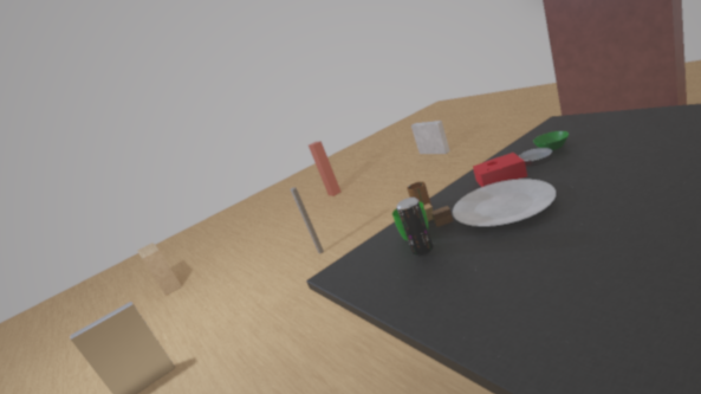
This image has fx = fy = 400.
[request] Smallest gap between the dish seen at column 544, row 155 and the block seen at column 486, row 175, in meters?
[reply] 0.018
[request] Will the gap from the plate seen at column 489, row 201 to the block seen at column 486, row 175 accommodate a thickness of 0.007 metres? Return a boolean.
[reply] True
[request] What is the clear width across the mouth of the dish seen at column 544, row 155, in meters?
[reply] 0.095
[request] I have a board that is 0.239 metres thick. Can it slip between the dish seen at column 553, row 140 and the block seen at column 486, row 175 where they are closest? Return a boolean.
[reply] False
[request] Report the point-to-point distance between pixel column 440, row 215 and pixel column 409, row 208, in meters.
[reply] 0.177
